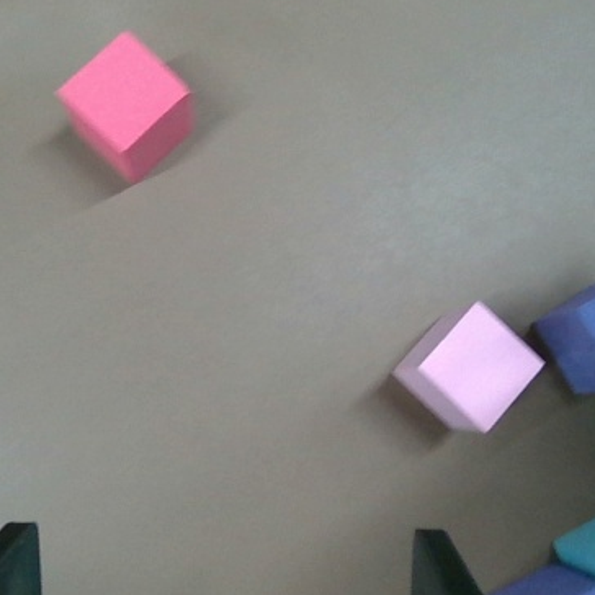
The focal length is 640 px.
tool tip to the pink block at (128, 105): 32.2 cm
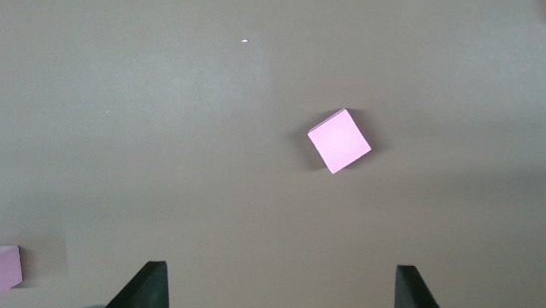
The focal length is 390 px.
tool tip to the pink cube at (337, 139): 34.4 cm
